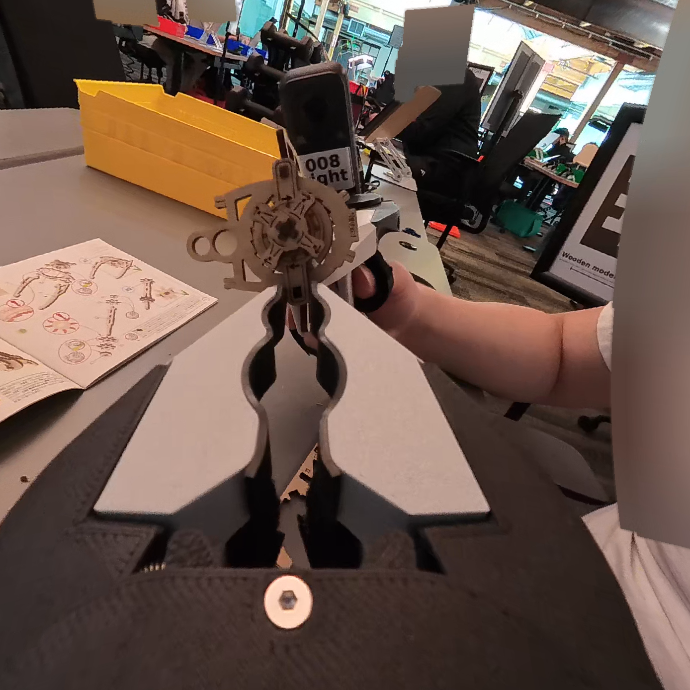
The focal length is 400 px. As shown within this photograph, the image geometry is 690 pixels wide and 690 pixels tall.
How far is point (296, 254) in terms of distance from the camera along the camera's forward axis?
0.144m

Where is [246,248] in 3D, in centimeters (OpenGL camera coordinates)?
(-3.7, 3.6, -14.4)

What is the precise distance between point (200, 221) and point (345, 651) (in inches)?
20.36

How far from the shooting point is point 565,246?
0.782m

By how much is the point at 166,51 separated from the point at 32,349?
482.2 centimetres

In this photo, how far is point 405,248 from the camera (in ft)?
2.303

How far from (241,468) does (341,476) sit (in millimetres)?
18

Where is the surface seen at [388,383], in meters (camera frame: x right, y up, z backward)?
(0.009, -0.008, -0.092)

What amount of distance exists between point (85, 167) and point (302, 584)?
623 mm

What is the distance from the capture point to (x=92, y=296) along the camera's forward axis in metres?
0.299

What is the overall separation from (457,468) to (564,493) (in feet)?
1.761

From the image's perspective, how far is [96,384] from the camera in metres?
0.241

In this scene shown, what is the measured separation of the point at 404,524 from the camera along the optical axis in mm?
66

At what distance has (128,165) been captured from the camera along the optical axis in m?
0.492

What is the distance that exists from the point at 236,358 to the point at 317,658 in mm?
62

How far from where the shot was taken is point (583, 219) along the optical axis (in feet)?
2.472

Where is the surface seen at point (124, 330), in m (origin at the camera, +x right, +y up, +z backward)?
(-0.166, 0.011, -0.283)

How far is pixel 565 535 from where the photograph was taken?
67mm
